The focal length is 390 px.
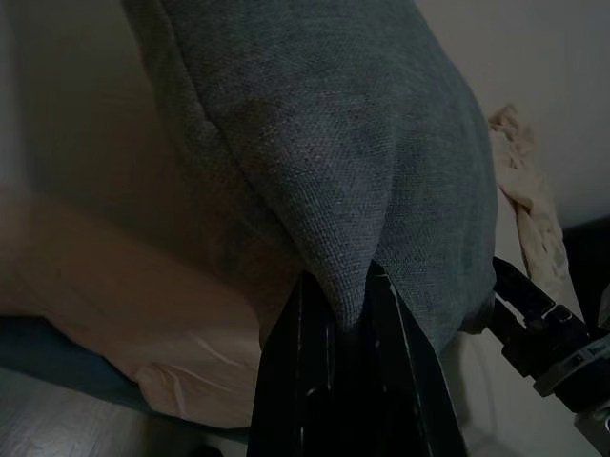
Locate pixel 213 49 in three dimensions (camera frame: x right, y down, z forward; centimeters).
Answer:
(-2.5, -4.7, 10.2)

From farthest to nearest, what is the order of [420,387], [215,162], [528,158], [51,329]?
[528,158]
[51,329]
[215,162]
[420,387]

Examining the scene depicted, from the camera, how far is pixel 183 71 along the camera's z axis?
0.102 m

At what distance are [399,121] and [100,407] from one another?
0.608 m

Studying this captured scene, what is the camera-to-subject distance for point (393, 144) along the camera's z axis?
11.2cm

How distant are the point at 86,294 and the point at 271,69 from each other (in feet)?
0.756

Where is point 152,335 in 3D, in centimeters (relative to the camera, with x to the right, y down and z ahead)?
(-11.4, 8.0, 28.5)

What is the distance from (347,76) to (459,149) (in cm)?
6.9

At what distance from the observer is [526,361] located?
0.931 ft

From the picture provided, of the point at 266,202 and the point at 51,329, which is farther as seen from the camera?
the point at 51,329

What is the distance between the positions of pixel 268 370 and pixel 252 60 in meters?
0.076

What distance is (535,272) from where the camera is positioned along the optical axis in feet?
2.348

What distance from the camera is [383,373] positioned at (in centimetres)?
6.6

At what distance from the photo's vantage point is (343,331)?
0.078 metres

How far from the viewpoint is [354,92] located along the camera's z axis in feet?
0.350

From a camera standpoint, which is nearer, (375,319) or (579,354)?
(375,319)

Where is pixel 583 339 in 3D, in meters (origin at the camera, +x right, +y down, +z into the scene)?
(0.199, 0.081, 0.277)

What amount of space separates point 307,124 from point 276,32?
3.3cm

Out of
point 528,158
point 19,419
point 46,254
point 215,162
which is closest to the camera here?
point 215,162

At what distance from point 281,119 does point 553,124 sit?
101.6 centimetres

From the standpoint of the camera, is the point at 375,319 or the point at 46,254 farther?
the point at 46,254

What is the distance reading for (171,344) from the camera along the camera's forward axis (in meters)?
0.290

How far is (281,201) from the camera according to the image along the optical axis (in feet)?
0.275
